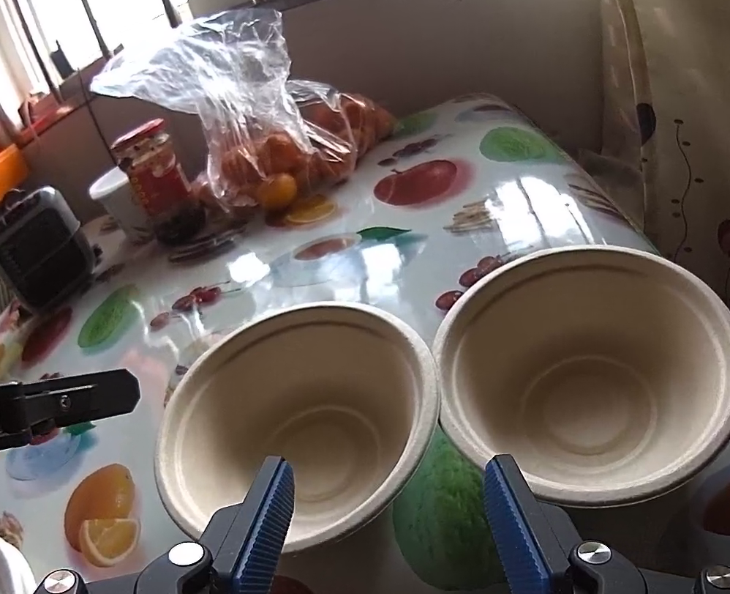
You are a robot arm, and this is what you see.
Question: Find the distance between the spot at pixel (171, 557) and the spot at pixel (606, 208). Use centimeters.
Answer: 34.4

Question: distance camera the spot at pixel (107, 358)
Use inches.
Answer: 13.5

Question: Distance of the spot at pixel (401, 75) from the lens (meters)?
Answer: 0.592

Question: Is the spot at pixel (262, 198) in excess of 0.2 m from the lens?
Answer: yep

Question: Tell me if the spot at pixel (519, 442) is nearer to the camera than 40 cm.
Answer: yep

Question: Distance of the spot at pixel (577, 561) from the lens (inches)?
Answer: 2.5

